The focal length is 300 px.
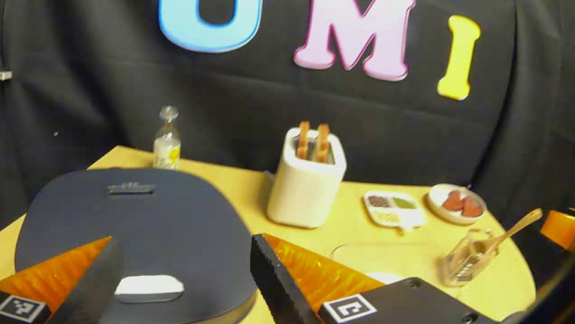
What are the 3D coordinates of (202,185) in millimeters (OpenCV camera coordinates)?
(-98, 33, 333)

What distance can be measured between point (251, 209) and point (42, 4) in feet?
3.023

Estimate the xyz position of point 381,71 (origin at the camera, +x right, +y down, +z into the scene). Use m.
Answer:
(0.291, -0.276, 0.787)

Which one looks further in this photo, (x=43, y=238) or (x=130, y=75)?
(x=130, y=75)

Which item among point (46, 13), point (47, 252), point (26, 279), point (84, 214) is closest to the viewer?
point (26, 279)

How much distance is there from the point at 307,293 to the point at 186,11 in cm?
79.2

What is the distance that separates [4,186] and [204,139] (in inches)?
28.16

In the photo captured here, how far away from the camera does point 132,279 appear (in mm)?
184

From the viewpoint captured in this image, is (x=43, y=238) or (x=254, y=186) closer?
(x=43, y=238)

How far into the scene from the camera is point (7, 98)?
56.5cm

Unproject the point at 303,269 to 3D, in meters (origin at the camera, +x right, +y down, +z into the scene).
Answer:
(0.010, 0.054, 0.124)

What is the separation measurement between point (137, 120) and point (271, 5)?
531 mm

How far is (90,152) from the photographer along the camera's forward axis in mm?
765

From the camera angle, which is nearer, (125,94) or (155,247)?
(155,247)

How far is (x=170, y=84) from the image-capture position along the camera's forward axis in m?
0.715

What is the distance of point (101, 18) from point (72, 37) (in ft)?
0.388

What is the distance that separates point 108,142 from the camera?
764 mm

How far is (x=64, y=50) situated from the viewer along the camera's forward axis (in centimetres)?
60.3

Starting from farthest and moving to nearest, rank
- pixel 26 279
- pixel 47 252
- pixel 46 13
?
pixel 46 13
pixel 47 252
pixel 26 279

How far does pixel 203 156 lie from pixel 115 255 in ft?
2.348

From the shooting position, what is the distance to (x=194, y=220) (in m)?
0.273

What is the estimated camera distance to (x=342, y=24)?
71.9 centimetres

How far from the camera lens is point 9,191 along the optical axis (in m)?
0.638
